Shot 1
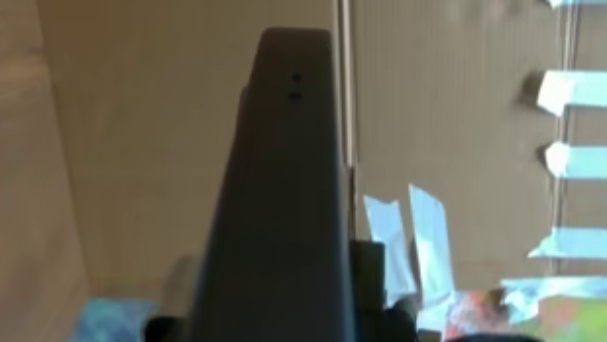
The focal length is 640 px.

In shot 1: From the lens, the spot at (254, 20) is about 89.1cm away.
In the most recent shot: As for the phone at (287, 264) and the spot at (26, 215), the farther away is the spot at (26, 215).
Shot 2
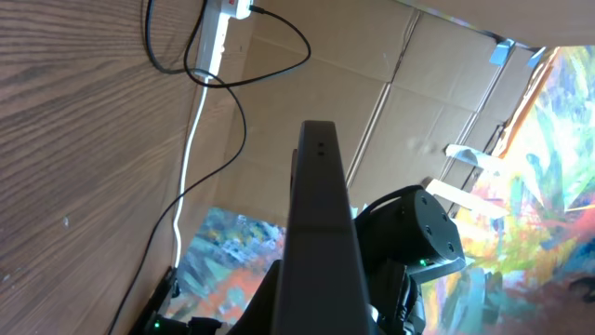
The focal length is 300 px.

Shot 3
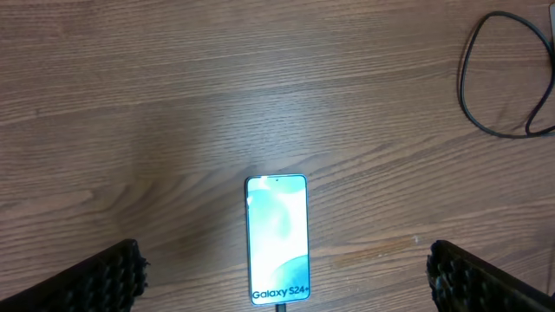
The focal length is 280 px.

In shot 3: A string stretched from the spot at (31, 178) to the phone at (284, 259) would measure 29.6cm.
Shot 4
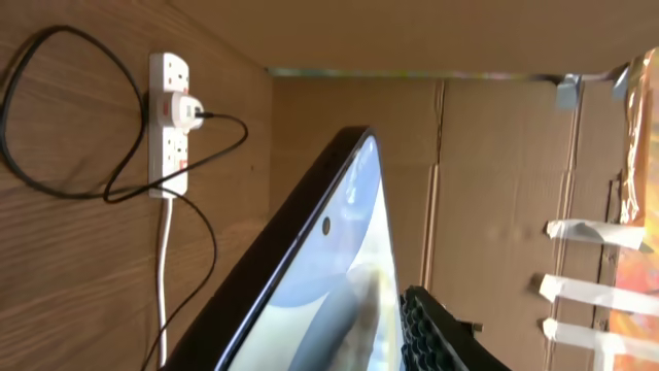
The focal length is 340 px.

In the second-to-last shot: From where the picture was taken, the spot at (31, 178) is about 30.1cm away.
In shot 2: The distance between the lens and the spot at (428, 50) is 88.8cm.
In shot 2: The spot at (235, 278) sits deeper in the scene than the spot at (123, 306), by 76.5cm.
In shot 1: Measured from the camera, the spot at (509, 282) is 107.8cm away.
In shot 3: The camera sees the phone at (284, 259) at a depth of 34.5cm.
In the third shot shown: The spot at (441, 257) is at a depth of 8.6cm.
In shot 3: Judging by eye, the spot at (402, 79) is 38.5cm from the camera.
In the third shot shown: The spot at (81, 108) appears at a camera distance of 31.0cm.
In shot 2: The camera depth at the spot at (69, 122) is 23.3cm.
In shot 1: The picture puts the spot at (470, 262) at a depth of 106.1cm.
